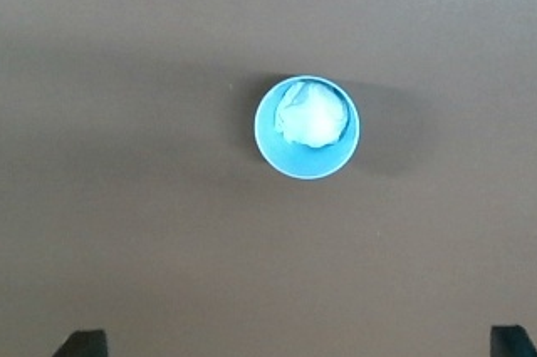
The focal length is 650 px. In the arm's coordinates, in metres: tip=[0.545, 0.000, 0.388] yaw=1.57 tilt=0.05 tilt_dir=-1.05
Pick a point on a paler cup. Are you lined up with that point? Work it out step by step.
Paler cup: pixel (306, 126)
Where the gripper would land: (347, 111)
Error right in the picture ≈ -0.034 m
Error up in the picture ≈ -0.014 m
Picture right, in the arm's axes = (cos(yaw), sin(yaw)) = (cos(1.57), sin(1.57)) = (0.001, 1.000)
Picture up, in the arm's axes = (-sin(yaw), cos(yaw)) = (-1.000, 0.001)
Move = error right × picture right + error up × picture up = -0.034 × (0.001, 1.000) + (-0.014) × (-1.000, 0.001) = (0.014, -0.034) m
Target = tip + move = (0.545, 0.000) + (0.014, -0.034) = (0.559, -0.034) m
Length of the move = √(0.014² + (-0.034)²) = 0.037 m
Lined up (within 0.02 m)? 0.037 ≥ 0.02, so no
